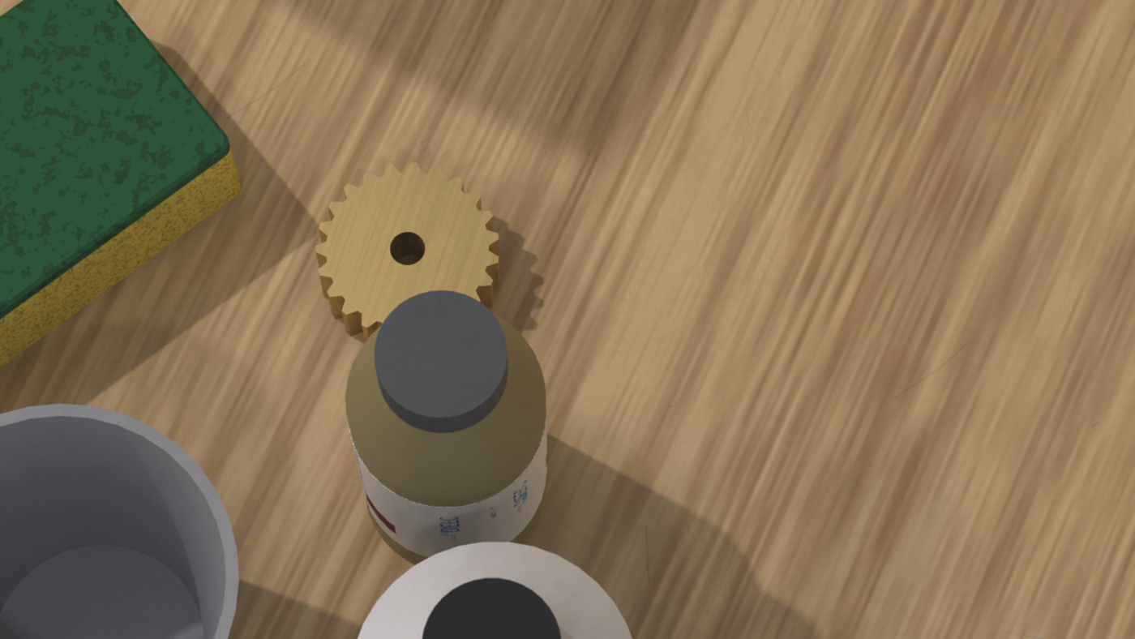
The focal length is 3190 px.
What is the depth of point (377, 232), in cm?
83.0
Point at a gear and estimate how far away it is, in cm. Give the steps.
Position in the image: (400, 230)
Endpoints: (319, 268), (492, 221)
Size in the image = √((492 − 319)² + (268 − 221)²) = 179 px
Physical size ≈ 4.7 cm
Depth = focal length × physical size / size in the image = 3190 × 4.7 / 179 = 83.8 cm
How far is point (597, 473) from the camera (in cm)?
83.0
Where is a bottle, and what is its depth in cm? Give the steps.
Position in the image: (448, 426)
Endpoints: (352, 441), (546, 403)
Size in the image = √((546 − 352)² + (441 − 403)²) = 198 px
Physical size ≈ 4.6 cm
Depth = focal length × physical size / size in the image = 3190 × 4.6 / 198 = 74.1 cm
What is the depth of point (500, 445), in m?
0.738
